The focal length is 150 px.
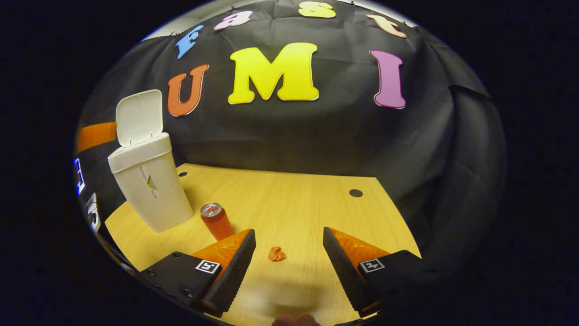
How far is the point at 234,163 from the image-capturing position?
66.4 cm

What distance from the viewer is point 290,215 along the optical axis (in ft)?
1.341

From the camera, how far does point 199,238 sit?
0.290 metres

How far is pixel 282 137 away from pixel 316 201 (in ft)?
0.979

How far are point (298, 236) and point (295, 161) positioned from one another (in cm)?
35.9

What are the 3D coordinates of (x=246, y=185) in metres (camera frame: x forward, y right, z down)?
(0.559, -0.176, 0.080)

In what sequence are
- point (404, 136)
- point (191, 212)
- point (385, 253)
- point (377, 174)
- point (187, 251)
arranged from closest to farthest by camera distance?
point (385, 253) < point (187, 251) < point (191, 212) < point (404, 136) < point (377, 174)

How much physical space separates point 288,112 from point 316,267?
21.14 inches

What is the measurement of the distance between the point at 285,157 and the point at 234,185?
249 millimetres

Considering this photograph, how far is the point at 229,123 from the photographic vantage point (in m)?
0.545

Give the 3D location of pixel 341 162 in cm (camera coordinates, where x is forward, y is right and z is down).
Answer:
(57.9, 21.7, -2.4)

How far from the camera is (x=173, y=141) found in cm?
62.6

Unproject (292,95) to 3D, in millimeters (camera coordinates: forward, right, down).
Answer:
(456, 8, -292)

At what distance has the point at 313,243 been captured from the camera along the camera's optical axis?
30.5 centimetres

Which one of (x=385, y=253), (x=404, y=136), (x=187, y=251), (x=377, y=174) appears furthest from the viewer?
(x=377, y=174)

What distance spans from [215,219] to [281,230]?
176 mm

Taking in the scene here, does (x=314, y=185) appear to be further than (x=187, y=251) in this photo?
Yes

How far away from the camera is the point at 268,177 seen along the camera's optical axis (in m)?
0.618

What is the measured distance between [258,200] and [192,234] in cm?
25.9

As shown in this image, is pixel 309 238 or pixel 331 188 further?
pixel 331 188

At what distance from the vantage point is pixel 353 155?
54.9 cm

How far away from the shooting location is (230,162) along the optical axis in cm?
66.5

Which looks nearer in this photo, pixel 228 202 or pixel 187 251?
pixel 187 251
